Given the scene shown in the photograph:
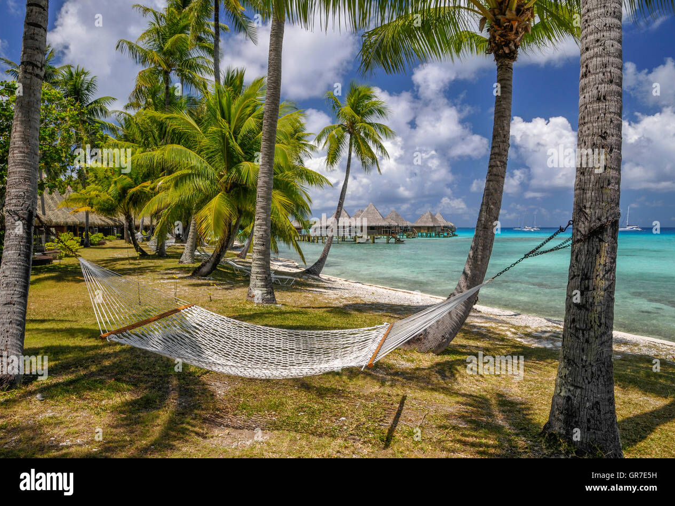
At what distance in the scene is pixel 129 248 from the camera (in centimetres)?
1635

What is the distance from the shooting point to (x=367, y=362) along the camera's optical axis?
2.53 meters

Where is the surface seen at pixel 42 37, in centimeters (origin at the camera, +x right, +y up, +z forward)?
(-230, 168, 294)

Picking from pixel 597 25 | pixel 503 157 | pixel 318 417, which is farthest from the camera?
pixel 503 157

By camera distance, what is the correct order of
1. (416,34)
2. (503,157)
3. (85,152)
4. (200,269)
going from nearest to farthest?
(503,157)
(416,34)
(200,269)
(85,152)

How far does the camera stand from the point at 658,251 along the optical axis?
123ft

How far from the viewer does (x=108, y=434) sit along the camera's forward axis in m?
2.33

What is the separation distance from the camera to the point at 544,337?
6.19m

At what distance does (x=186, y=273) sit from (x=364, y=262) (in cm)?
1516

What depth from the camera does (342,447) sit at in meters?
2.38

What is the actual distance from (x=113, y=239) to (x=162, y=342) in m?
25.3

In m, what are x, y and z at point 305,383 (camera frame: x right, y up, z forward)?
(-0.30, -1.20, 3.44)

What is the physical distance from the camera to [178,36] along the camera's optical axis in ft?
39.5

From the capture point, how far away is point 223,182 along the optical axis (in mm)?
8412

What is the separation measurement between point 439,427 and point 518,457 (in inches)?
21.5

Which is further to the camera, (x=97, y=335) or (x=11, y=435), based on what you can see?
(x=97, y=335)

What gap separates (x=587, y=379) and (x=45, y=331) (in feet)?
17.4

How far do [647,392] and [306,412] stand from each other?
3.41 metres

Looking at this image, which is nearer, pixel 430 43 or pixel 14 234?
pixel 14 234

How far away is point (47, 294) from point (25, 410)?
484 cm

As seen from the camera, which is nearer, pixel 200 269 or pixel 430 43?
pixel 430 43

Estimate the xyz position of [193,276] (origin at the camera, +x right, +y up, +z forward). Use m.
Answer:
(-3.43, -0.56, 8.98)

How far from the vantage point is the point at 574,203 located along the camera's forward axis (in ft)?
7.54
